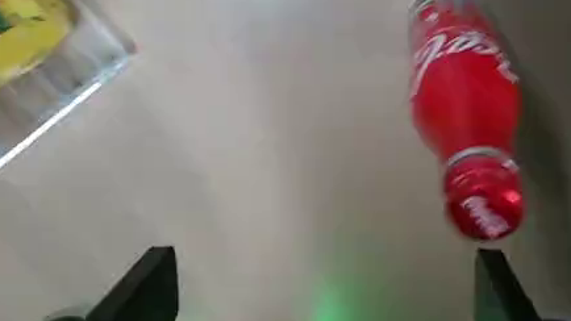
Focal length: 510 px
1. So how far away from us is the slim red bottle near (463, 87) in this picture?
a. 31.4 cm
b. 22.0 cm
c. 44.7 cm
b.
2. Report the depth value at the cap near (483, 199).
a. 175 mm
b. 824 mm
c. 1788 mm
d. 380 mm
a.
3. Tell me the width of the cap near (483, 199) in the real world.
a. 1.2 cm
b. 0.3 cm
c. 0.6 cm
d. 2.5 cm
d.
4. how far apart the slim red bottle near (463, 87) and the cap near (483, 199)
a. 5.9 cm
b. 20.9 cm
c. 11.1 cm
a.
